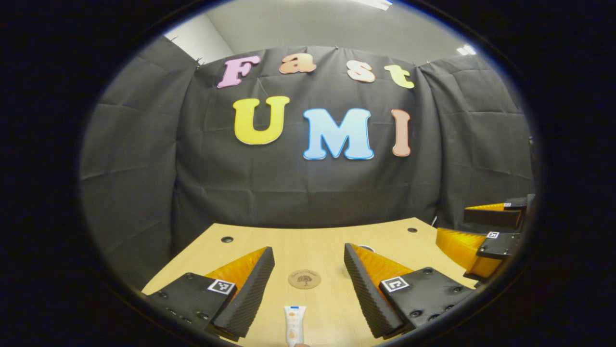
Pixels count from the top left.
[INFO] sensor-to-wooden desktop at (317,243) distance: 58.7 centimeters.
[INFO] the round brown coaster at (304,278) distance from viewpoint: 36.5 centimeters.
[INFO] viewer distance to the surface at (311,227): 80.8 centimeters.
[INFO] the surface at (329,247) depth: 55.6 centimeters.
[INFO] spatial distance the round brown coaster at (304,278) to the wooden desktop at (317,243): 23.0 centimeters.
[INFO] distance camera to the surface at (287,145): 78.5 centimeters.
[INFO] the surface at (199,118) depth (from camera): 75.1 centimeters.
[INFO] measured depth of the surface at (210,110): 75.2 centimeters.
